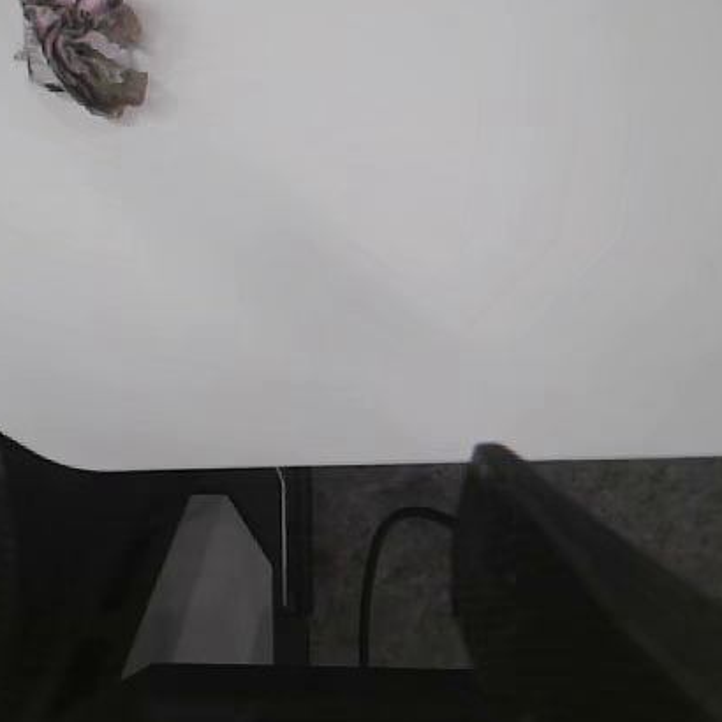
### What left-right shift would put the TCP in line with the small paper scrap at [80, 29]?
Estimate: 4.2 centimetres left.

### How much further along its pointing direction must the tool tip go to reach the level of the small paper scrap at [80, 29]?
Estimated 17.4 centimetres.

